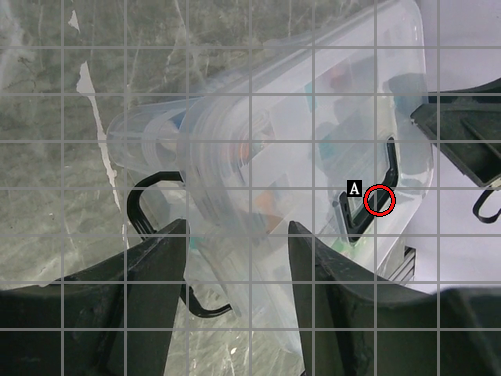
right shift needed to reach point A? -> yep
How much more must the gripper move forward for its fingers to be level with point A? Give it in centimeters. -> 5.1 cm along the approach axis.
